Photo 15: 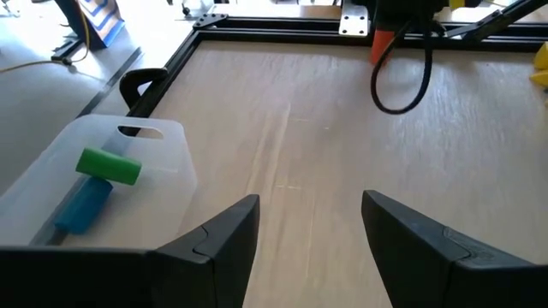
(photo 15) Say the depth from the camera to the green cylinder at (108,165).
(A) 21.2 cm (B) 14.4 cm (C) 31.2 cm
C
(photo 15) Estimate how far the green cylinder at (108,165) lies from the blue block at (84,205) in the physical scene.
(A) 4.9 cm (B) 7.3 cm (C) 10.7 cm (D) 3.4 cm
A
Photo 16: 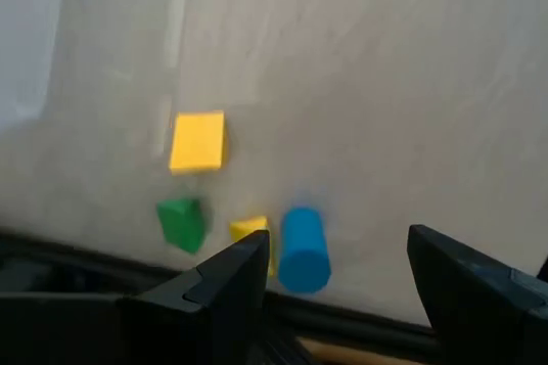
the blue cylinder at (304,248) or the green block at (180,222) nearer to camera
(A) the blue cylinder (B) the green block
A
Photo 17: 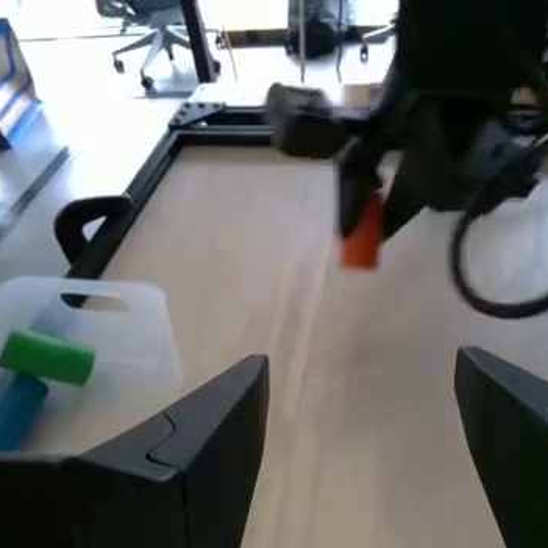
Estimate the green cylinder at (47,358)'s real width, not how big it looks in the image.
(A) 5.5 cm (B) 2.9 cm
B
